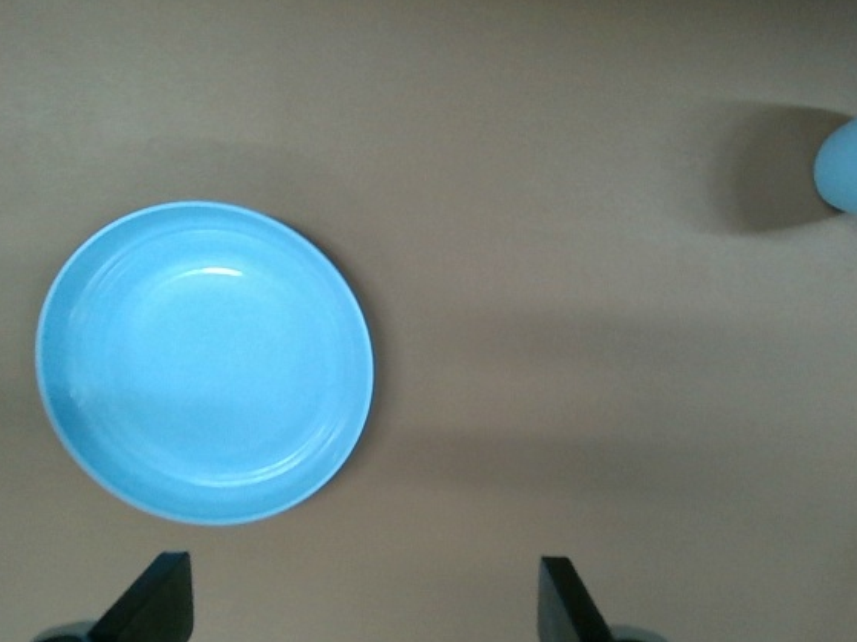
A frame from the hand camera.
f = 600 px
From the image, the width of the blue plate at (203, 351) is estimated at 198 mm.
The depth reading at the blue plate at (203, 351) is 369 mm.
